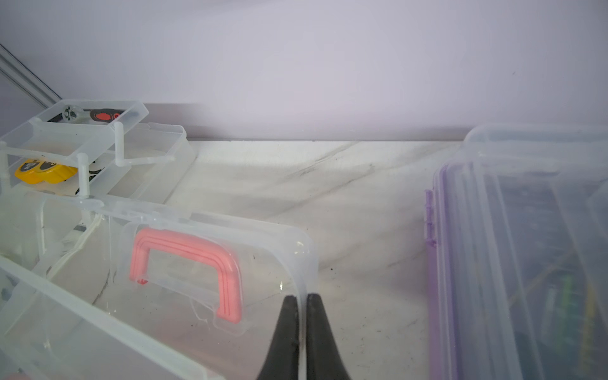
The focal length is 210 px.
Measured in 3D, the distance from the point at (66, 79) to the point at (242, 201) is 45.8 cm.
Seen from the camera, the point at (277, 99) lies at a depth of 35.3 cm.
Between the point at (242, 201) and the point at (314, 361), the one more in the foreground is the point at (314, 361).
In this image, the depth of the point at (545, 98) is roughly 27.6 cm.
